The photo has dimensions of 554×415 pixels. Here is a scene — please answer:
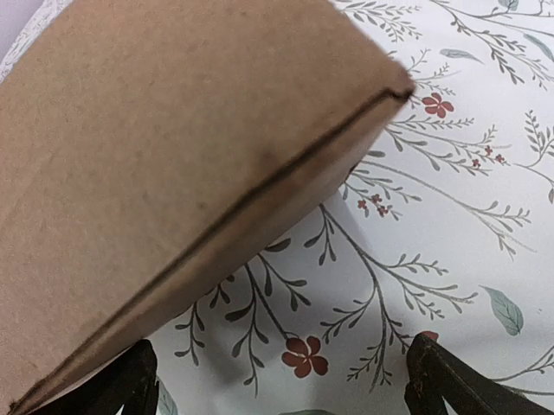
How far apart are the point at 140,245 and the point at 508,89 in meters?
0.167

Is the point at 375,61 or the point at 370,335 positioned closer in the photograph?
the point at 375,61

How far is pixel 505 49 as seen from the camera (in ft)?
0.374

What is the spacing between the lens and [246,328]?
0.113 metres

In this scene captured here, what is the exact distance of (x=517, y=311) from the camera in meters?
0.086

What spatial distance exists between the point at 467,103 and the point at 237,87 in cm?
11.6

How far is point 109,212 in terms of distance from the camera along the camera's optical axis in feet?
0.179

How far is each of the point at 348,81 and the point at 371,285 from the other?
0.079 meters

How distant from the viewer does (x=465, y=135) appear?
110 millimetres

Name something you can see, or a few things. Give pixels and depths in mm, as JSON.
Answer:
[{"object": "paper box", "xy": [173, 148], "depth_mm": 54}]

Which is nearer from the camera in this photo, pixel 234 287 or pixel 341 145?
pixel 341 145

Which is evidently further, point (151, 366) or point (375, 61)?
point (151, 366)

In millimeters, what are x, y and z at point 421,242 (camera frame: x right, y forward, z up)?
(55, 105, -14)

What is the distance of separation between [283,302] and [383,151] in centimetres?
7.4

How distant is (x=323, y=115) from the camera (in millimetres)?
52

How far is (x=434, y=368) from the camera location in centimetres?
7.3

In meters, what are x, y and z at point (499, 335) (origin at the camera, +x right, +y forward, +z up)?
(0.088, 0.086, -0.051)

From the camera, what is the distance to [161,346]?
119mm
